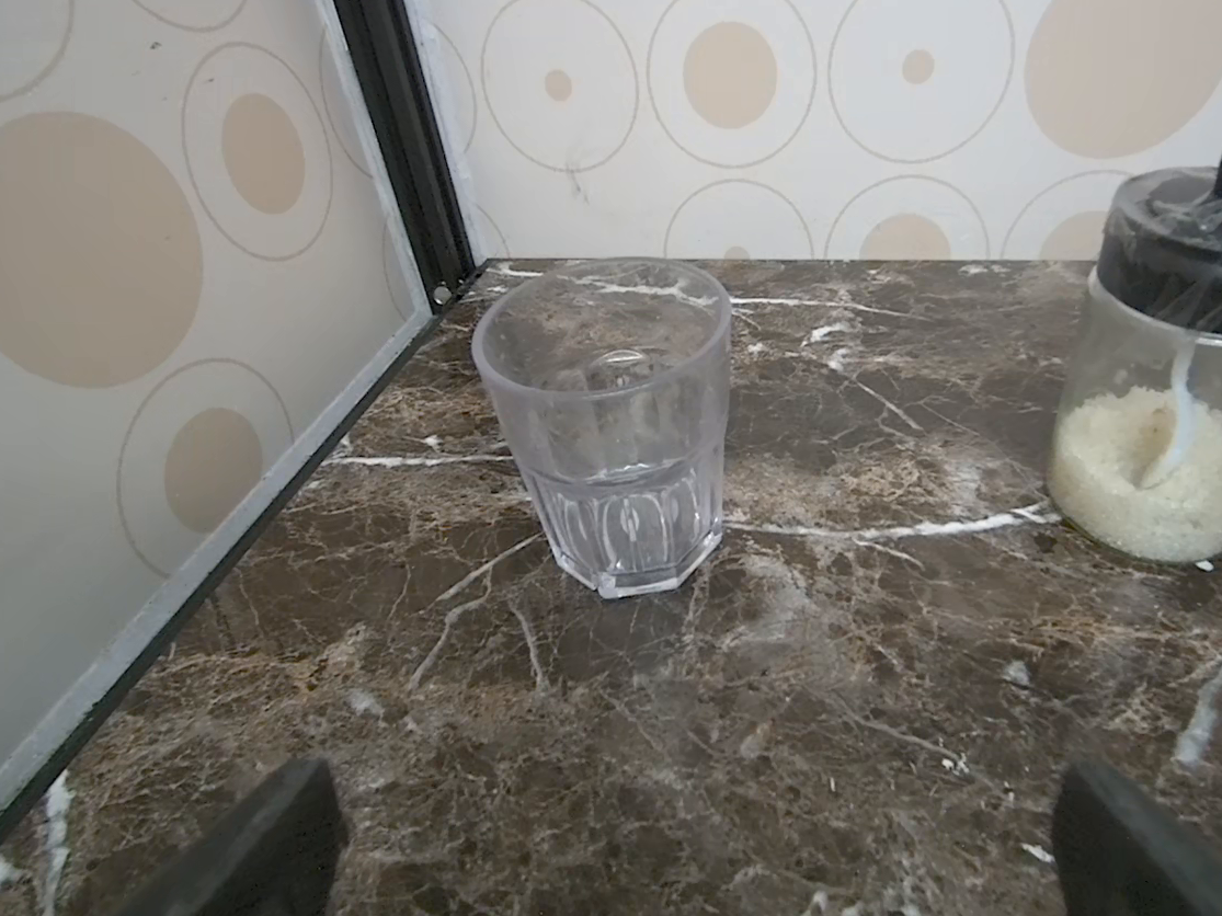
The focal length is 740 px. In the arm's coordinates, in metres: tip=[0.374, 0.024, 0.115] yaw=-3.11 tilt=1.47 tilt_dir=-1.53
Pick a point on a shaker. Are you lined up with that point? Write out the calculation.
Shaker: pixel (1221, 271)
Where the gripper would land if lowered vertically: below the picture
Error right in the picture ≈ 0.142 m
Error up in the picture ≈ 0.132 m
Picture right, in the arm's axes = (cos(yaw), sin(yaw)) = (cos(-3.11), sin(-3.11)) = (-1.000, -0.032)
Picture up, in the arm's axes = (-sin(yaw), cos(yaw)) = (0.032, -1.000)
Move = error right * picture right + error up * picture up = 0.142 * (-1.000, -0.032) + 0.132 * (0.032, -1.000) = (-0.138, -0.137) m
Goal = tip + move = (0.374, 0.024) + (-0.138, -0.137) = (0.236, -0.113) m
Distance to move = sqrt((-0.138)^2 + (-0.137)^2) = 0.194 m
Lined up (within 0.02 m)? 0.194 >= 0.02, so no
